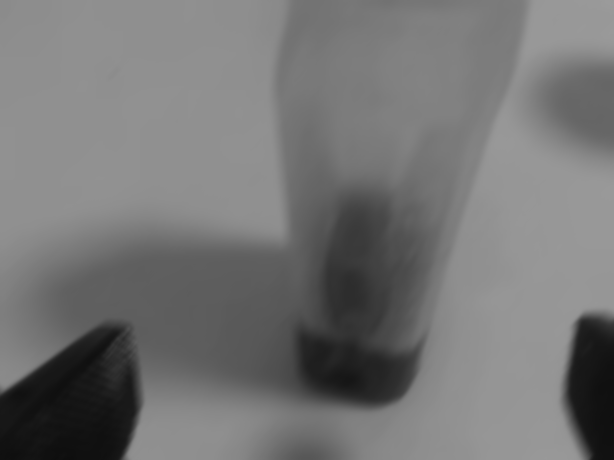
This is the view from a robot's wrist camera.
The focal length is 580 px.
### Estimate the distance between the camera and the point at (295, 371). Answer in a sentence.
In camera coordinates, the point at (295, 371) has a depth of 20.2 centimeters.

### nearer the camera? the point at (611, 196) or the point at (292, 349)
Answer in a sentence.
Of the point at (611, 196) and the point at (292, 349), the lower depth value goes to the point at (292, 349).

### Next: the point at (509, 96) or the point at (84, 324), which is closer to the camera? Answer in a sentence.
Comparing the point at (509, 96) with the point at (84, 324), the nearer to the camera is the point at (84, 324).

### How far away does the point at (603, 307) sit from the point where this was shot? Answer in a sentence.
The distance between the lens and the point at (603, 307) is 22.3 centimeters.

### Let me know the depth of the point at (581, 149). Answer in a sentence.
The distance between the lens and the point at (581, 149) is 28.8 centimeters.

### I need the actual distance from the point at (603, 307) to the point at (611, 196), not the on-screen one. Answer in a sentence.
The distance from the point at (603, 307) to the point at (611, 196) is 6.7 centimeters.

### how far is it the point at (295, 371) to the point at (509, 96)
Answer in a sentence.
The distance separating the point at (295, 371) and the point at (509, 96) is roughly 20.2 centimeters.

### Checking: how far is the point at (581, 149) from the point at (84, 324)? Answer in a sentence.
Measured in 3D, the distance from the point at (581, 149) to the point at (84, 324) is 23.9 centimeters.

